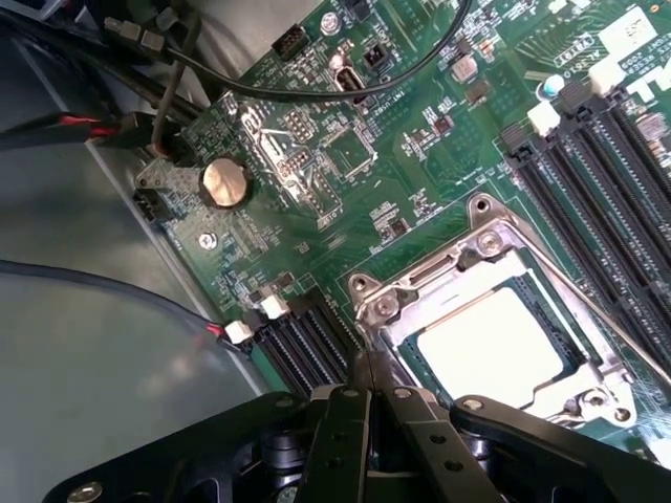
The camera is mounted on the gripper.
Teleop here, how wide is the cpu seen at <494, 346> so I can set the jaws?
4 centimeters

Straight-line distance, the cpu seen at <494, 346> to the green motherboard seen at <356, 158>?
9 centimeters

